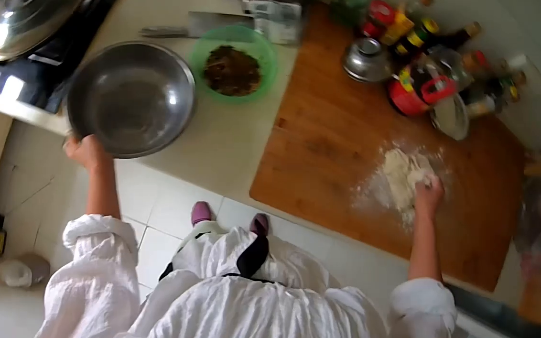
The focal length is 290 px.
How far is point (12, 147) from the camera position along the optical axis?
118.3cm

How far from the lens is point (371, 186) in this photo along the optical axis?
0.696 metres

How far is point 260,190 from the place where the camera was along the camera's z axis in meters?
0.659

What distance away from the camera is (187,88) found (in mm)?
665

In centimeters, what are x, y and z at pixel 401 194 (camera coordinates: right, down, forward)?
(33.8, 5.8, 69.7)

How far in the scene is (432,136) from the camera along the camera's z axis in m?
0.752

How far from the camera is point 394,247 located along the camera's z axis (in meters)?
0.709

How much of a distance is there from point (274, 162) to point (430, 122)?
1.589 ft

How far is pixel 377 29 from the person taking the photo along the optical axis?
66.4cm

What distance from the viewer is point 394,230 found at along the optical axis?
0.706 metres

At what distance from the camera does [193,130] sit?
0.665 metres

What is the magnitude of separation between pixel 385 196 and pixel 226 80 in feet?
1.563

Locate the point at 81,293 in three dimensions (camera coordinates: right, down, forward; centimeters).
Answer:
(-21.0, 14.3, 26.1)

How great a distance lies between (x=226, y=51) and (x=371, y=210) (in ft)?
1.689

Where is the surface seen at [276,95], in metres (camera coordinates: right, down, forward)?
(0.017, -0.171, 0.677)
